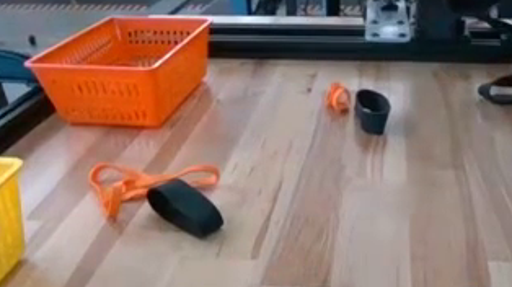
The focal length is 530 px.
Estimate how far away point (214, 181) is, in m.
0.38
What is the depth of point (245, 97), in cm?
51.0
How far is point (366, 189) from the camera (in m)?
0.37
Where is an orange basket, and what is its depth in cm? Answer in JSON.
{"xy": [123, 72], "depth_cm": 42.0}
